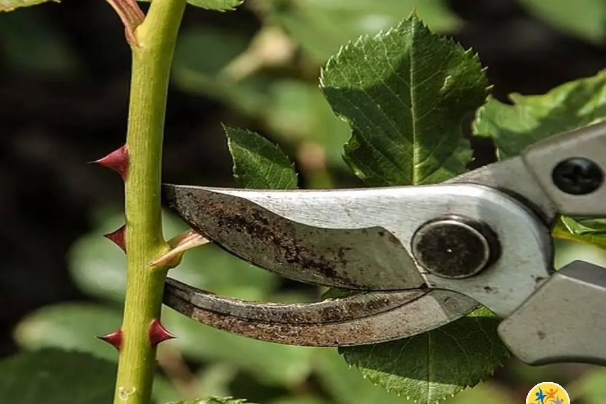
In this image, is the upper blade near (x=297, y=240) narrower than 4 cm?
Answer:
yes
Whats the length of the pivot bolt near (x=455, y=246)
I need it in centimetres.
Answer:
1.7
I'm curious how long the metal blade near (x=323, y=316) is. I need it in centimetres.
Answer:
6.3
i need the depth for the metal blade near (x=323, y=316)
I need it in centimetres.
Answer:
32.8
